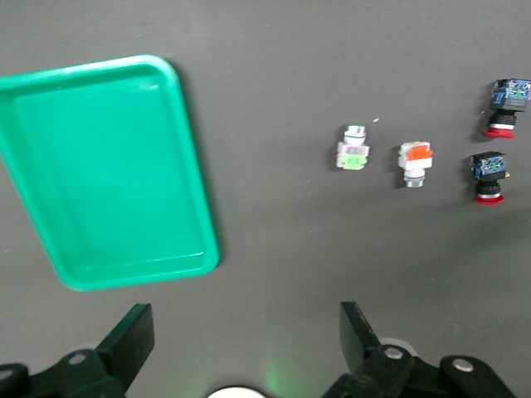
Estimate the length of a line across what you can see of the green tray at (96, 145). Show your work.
True size ≈ 33.0 cm
Opposite edges: (78, 66), (128, 284)
Size in pixels = √((128 - 78)² + (284 - 66)²) = 224 px
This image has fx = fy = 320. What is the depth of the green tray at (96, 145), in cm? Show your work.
Depth = focal length · true size / size in pixels = 320 · 33.0 / 224 = 47.1 cm
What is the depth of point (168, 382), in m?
0.648
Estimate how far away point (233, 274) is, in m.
0.554
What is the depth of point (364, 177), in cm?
49.4
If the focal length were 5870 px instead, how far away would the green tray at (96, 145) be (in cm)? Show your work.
Depth = focal length · true size / size in pixels = 5870 · 33.0 / 224 = 864.8 cm
